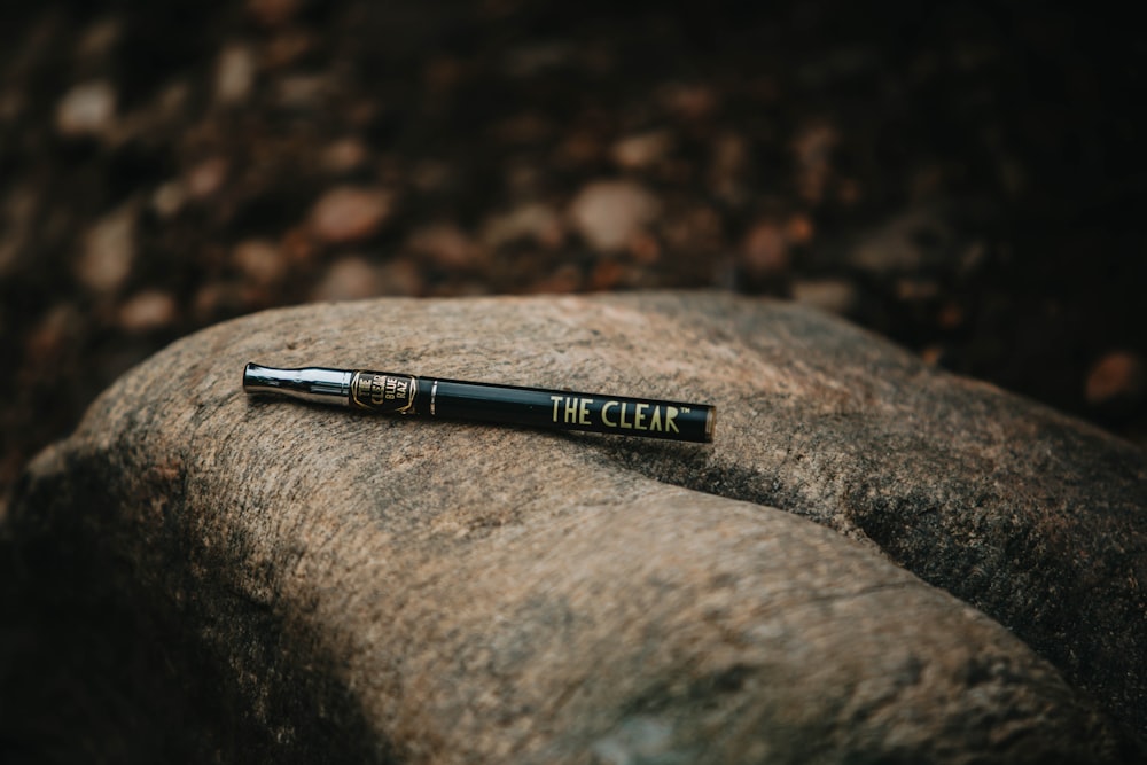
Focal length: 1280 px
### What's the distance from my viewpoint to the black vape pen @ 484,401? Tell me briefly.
From where the picture was taken, the black vape pen @ 484,401 is about 34.0 centimeters away.

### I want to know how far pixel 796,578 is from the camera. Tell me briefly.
Relative to the camera, pixel 796,578 sits at a depth of 28.1 centimeters.

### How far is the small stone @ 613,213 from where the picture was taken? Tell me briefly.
The camera is separated from the small stone @ 613,213 by 56.8 centimeters.

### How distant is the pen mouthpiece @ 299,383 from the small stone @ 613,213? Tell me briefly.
Going straight from the small stone @ 613,213 to the pen mouthpiece @ 299,383 covers 25.2 centimeters.

